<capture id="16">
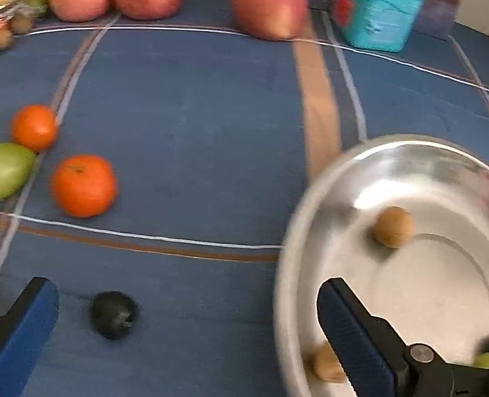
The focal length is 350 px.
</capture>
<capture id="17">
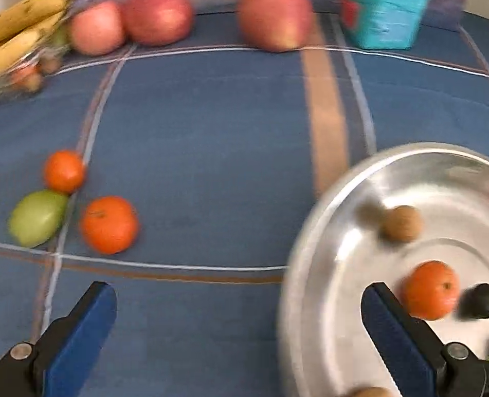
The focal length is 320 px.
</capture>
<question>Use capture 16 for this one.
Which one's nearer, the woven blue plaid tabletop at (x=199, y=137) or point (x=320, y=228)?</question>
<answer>Point (x=320, y=228)</answer>
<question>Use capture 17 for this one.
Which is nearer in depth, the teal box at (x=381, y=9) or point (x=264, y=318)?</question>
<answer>Point (x=264, y=318)</answer>
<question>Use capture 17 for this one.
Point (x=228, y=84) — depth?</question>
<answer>269 mm</answer>
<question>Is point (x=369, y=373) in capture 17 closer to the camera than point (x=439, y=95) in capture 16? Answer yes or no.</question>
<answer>Yes</answer>
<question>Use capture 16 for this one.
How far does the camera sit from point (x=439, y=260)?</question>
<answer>213 mm</answer>
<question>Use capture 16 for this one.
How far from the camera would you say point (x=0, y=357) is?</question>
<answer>60 mm</answer>
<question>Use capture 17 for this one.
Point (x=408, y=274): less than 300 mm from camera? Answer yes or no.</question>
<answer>Yes</answer>
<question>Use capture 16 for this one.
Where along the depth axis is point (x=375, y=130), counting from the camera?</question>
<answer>255 mm</answer>
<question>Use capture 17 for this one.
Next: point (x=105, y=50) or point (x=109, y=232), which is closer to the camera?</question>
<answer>Point (x=109, y=232)</answer>
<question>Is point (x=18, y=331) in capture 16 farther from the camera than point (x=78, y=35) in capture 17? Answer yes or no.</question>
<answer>No</answer>
